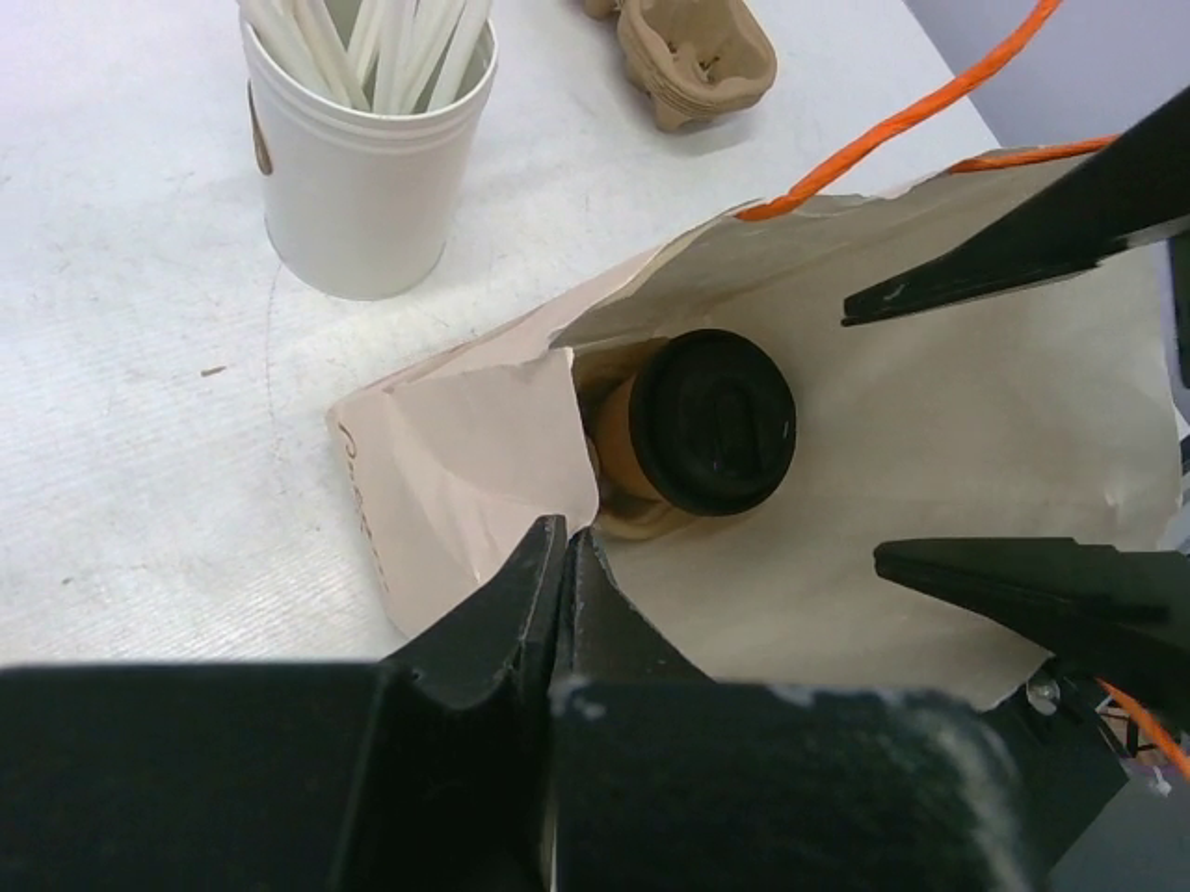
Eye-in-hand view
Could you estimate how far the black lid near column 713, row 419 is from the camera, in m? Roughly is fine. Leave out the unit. 0.31
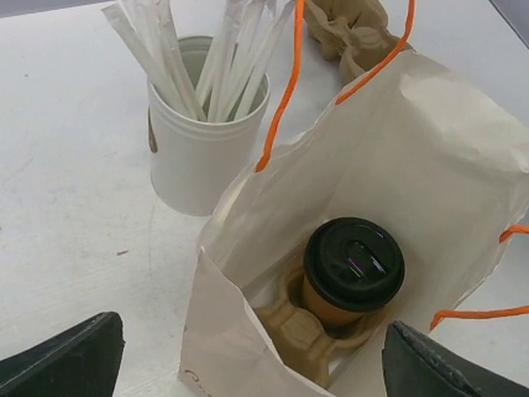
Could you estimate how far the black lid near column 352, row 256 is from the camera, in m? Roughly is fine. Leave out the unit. 0.41
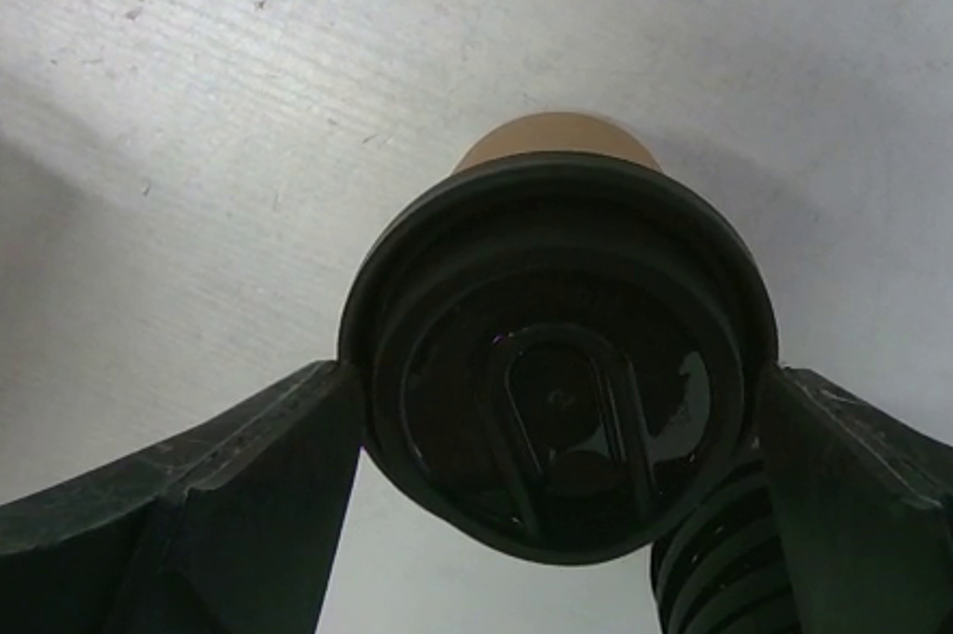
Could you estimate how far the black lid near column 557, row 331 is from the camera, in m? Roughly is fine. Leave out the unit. 0.15
